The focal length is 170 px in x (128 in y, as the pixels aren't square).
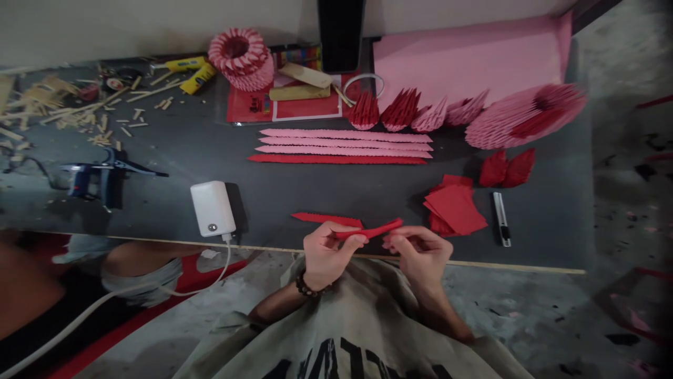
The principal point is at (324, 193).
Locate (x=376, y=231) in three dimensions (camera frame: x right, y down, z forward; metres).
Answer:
(0.075, 0.072, 0.240)

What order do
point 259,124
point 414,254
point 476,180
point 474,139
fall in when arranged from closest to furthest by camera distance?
point 414,254, point 474,139, point 476,180, point 259,124

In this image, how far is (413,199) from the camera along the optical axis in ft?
1.061

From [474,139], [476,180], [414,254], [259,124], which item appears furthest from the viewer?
[259,124]

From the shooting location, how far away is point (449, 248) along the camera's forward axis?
240 millimetres

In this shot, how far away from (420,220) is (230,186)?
0.415 metres

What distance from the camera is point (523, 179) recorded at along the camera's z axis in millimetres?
287

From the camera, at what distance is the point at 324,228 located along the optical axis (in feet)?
0.809

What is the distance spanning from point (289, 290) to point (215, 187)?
1.000ft

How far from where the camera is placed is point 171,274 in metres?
0.582

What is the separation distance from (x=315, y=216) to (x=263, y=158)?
0.676 feet

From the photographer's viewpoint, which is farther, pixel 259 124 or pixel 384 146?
pixel 259 124

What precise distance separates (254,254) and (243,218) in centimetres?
91.9

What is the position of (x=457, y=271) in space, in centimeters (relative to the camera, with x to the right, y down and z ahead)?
(75.4, 58.0, 94.1)

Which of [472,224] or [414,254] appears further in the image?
[472,224]

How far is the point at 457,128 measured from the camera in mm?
323

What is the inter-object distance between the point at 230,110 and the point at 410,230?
0.492m

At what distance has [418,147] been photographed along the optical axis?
0.320 meters

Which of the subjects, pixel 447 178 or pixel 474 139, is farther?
pixel 447 178

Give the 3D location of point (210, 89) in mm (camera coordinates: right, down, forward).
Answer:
(-269, -328, 394)

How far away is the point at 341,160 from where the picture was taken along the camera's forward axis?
0.342 meters

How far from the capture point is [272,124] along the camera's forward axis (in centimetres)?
37.0

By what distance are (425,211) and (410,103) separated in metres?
0.247
